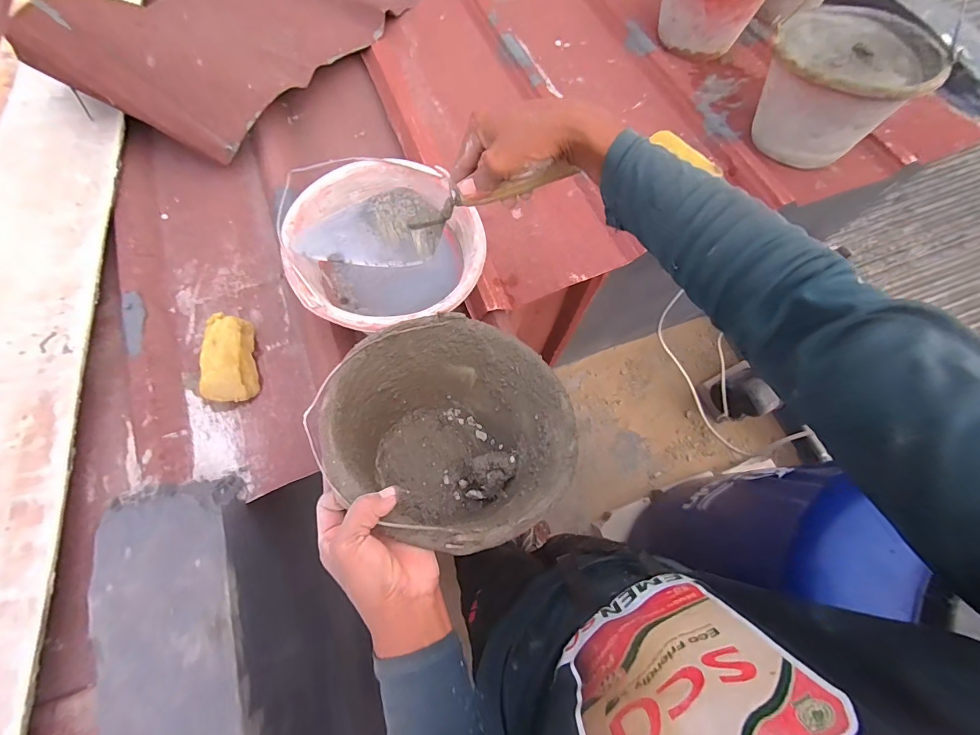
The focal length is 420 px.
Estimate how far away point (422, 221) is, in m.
0.421
